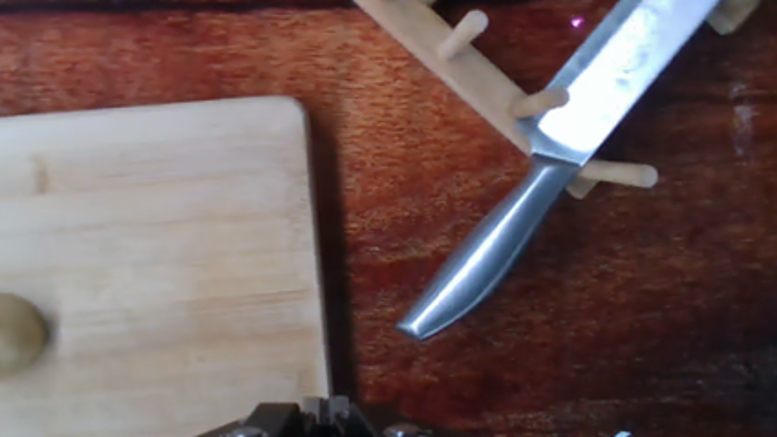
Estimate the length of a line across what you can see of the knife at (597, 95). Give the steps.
Real span ~ 3.9 cm
Endpoints: (562, 68), (624, 116)
Span in pixels = sqrt((624 - 562)**2 + (116 - 68)**2) = 78 px
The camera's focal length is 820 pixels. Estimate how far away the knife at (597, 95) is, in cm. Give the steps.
Depth = focal length * real span / span in pixels = 820 * 3.9 / 78 = 41.0 cm
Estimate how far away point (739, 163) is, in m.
0.428
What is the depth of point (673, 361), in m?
0.431
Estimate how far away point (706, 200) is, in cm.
42.9
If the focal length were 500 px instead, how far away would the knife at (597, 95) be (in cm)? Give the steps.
Depth = focal length * real span / span in pixels = 500 * 3.9 / 78 = 25.0 cm
